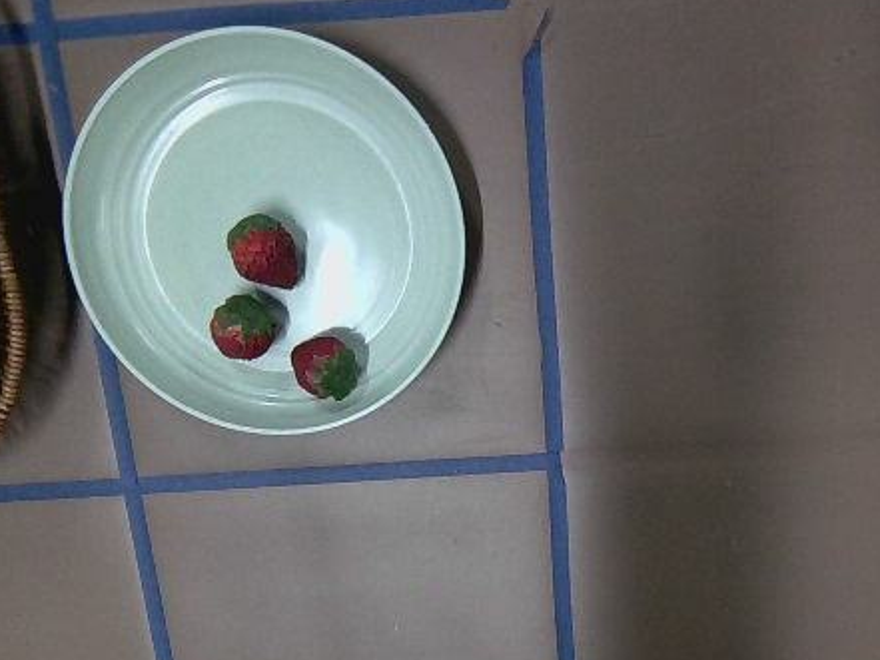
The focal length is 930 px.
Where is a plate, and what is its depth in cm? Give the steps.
Pixel: (238, 120)
Endpoints: (264, 28), (264, 433)
Size in the image = 433 − 28 = 405 px
Real size ≈ 20.0 cm
Depth = focal length × real size ÷ size in the image = 930 × 20.0 ÷ 405 = 45.9 cm
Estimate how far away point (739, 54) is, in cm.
46.8
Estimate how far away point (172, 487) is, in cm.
52.1
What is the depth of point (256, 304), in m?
0.475
